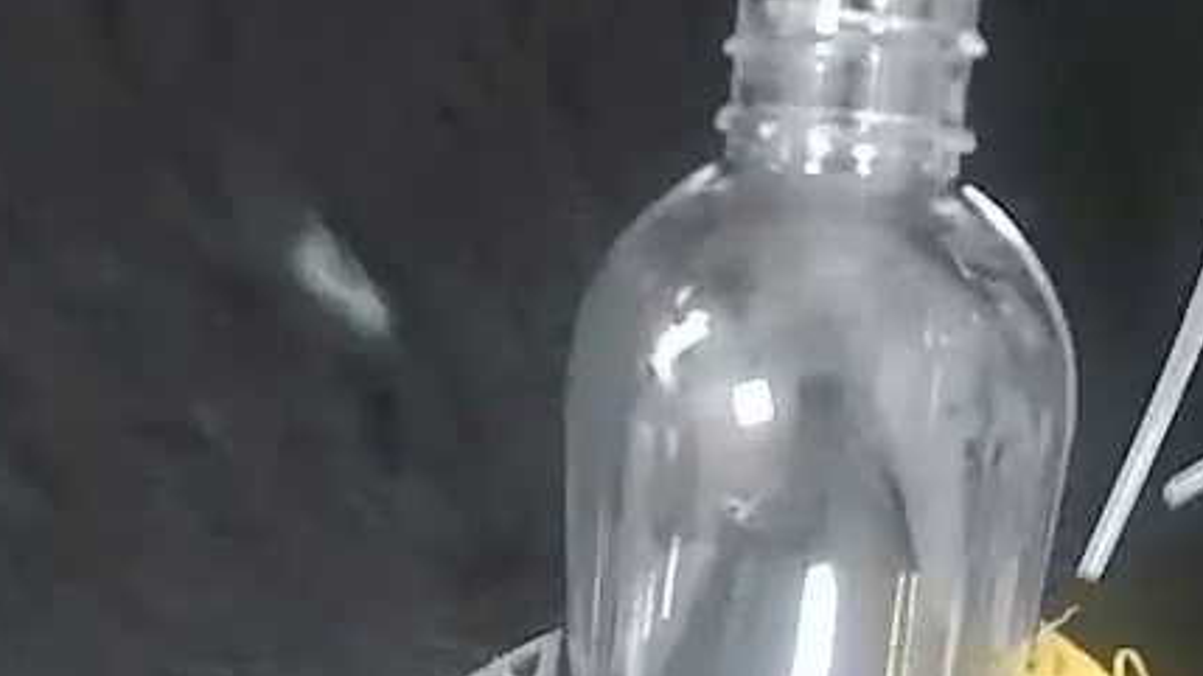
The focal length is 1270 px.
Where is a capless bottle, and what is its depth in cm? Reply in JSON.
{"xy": [817, 371], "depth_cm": 11.0}
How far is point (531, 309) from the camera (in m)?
0.165
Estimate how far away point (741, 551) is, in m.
0.115
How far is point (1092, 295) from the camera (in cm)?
16.3
